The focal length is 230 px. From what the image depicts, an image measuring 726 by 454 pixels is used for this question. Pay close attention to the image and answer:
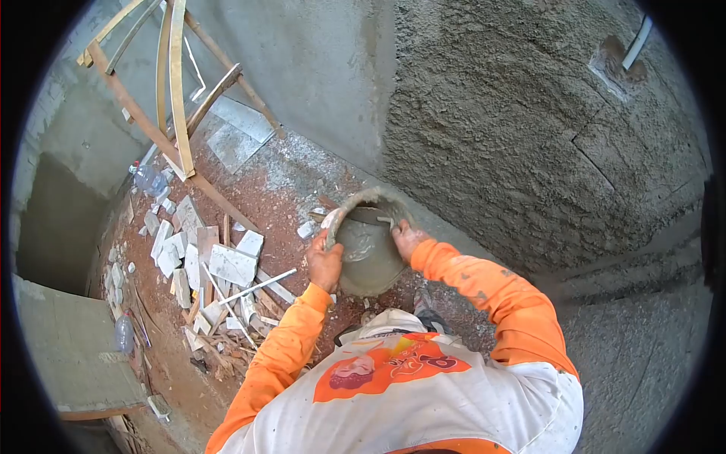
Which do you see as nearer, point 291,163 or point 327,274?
point 327,274

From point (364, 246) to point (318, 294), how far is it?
0.296 metres

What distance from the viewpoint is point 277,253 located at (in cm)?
147.0

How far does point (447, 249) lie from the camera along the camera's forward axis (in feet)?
1.445

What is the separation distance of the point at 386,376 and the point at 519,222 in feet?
3.208

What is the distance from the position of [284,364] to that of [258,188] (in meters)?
1.623

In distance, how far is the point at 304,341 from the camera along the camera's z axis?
375mm

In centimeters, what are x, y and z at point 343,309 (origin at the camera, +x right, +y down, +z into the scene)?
(-13.2, 44.3, 129.5)

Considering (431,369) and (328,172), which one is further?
(328,172)

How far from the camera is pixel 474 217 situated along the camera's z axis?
1146mm

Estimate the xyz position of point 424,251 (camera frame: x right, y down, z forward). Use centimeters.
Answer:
(11.7, 3.6, 45.6)

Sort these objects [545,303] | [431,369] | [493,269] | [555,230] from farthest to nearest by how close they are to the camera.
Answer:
[555,230], [493,269], [545,303], [431,369]

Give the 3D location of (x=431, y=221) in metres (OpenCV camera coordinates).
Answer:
(0.409, -0.077, 1.419)

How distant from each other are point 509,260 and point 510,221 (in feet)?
1.320

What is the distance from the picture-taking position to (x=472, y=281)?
1.199 feet

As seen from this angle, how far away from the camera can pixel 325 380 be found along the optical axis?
22.1 centimetres

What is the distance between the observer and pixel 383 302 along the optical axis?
52.03 inches

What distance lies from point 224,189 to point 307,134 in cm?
85.7

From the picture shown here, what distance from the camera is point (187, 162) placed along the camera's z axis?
0.871 meters

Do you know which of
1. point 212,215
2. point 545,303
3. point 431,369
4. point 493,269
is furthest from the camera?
point 212,215

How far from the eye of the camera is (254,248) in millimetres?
1358

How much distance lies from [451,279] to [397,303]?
990mm

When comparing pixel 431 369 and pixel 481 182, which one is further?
pixel 481 182
